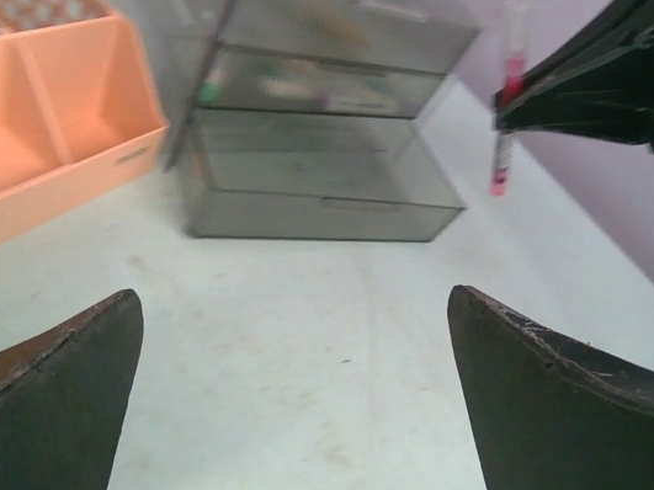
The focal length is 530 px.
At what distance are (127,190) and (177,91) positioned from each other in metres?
0.079

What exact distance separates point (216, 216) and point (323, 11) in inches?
6.05

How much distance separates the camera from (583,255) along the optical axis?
0.638 m

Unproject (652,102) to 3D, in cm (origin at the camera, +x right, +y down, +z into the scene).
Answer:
(16.9, -7.4, 28.1)

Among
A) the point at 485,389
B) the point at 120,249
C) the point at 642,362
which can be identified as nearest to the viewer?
the point at 485,389

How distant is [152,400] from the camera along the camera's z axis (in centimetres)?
28.3

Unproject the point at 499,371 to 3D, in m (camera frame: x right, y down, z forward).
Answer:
(0.036, 0.027, 0.115)

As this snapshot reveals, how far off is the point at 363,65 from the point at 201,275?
8.15 inches

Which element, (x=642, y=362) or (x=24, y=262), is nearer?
(x=24, y=262)

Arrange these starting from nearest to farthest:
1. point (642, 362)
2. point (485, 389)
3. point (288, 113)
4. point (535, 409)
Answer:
point (535, 409) < point (485, 389) < point (288, 113) < point (642, 362)

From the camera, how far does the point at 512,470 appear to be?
10.9cm

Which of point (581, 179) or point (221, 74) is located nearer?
point (221, 74)

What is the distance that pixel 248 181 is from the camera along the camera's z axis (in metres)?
0.430

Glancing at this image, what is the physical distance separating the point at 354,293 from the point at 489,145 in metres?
0.396

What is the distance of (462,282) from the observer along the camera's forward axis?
1.598 feet

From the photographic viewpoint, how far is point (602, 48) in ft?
0.887

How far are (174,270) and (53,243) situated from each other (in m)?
0.075

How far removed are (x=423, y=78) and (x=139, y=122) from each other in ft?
0.804

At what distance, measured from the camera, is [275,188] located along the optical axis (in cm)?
44.2

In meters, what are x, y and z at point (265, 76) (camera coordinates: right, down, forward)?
(-0.045, -0.121, 0.375)

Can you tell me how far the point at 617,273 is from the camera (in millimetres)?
648

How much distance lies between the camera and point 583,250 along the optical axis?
0.644 m
